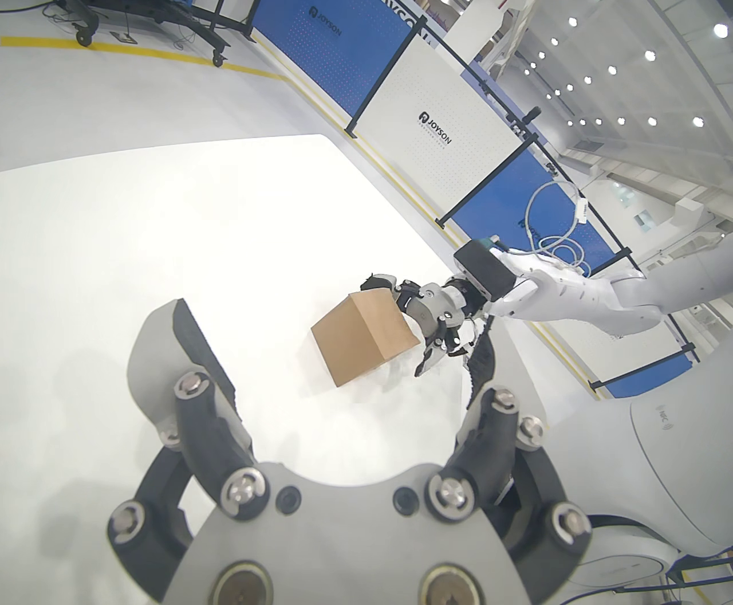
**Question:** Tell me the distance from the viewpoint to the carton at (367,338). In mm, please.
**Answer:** Estimated at 286 millimetres.

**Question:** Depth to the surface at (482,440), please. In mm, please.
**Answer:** The surface at (482,440) sits about 70 millimetres away.

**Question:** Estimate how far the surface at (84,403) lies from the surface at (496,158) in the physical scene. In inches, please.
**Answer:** Estimated: 125.1 inches.

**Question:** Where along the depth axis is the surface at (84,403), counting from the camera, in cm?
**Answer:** Depth: 17.4 centimetres.

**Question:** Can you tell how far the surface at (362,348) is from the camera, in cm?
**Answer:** Roughly 29.3 centimetres from the viewpoint.

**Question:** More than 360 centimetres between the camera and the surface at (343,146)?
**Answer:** Nope.

